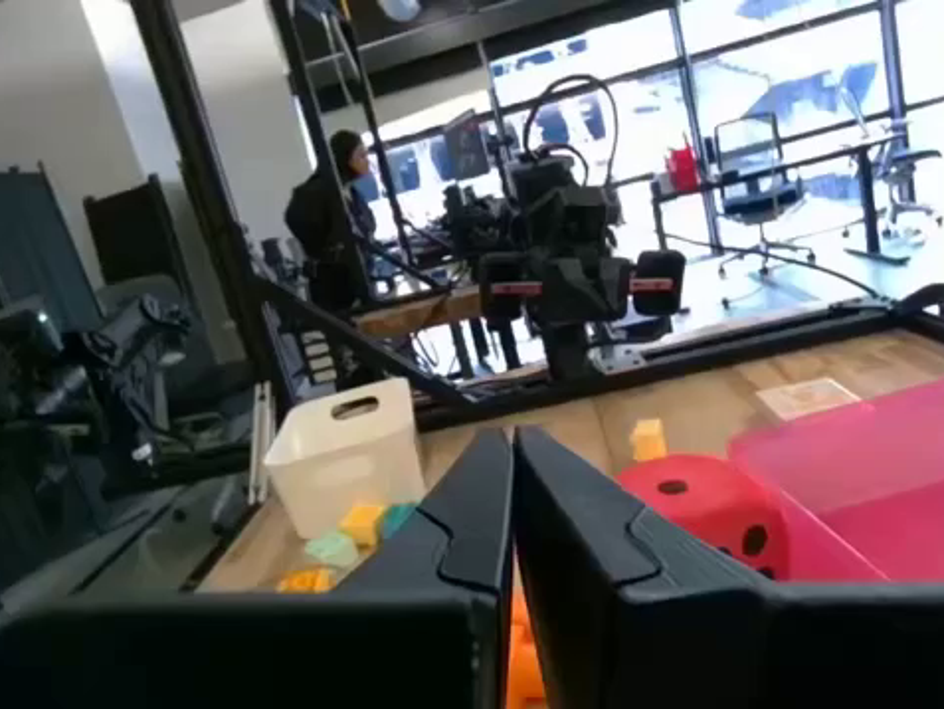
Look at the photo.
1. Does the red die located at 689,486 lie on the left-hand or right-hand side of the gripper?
right
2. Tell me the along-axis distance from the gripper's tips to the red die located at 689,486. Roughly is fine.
21 centimetres
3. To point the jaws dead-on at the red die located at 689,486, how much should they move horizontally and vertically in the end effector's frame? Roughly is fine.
right: 11 centimetres, down: 13 centimetres
